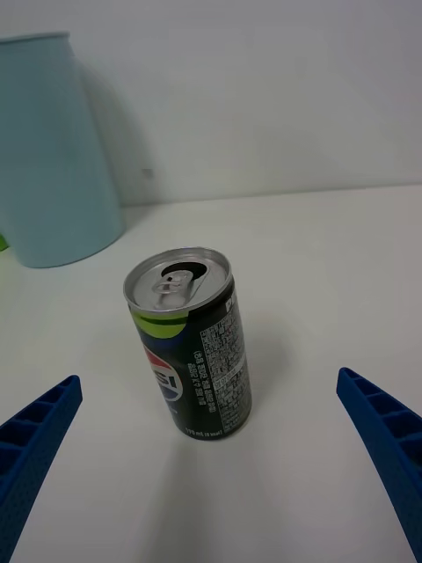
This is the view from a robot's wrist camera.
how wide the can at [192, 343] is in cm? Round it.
5 centimeters
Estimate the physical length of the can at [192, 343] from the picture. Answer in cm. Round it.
11 centimeters
